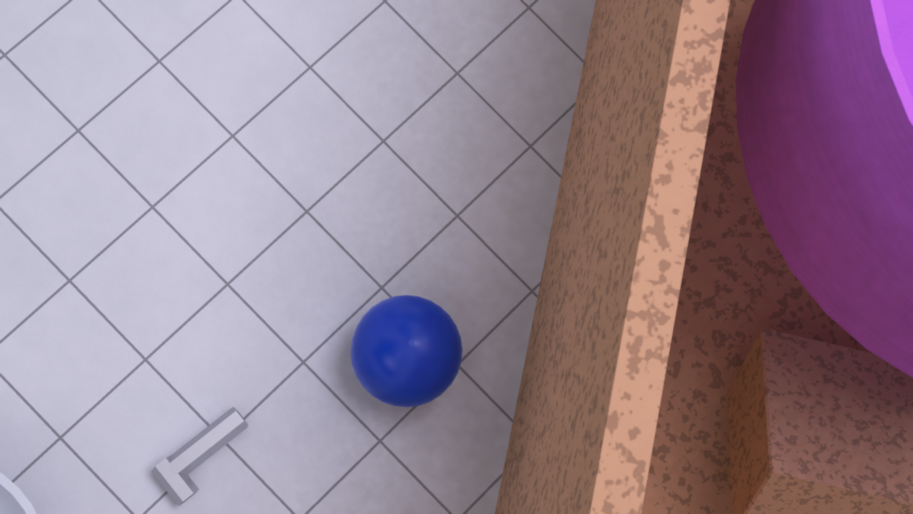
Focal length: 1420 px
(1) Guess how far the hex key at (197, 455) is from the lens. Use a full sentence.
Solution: Along the camera's viewing axis, the hex key at (197, 455) is 50 cm out.
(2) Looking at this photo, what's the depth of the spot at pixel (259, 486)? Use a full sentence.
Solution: The spot at pixel (259, 486) lies at roughly 51 cm from the camera.
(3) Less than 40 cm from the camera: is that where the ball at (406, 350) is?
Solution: nope
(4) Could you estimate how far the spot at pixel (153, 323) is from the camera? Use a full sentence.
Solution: By my estimate, the spot at pixel (153, 323) is 52 cm from the camera.
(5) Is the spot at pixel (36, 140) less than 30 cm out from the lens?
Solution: nope
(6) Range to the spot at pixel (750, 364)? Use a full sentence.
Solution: The photo places the spot at pixel (750, 364) at a depth of 51 cm.
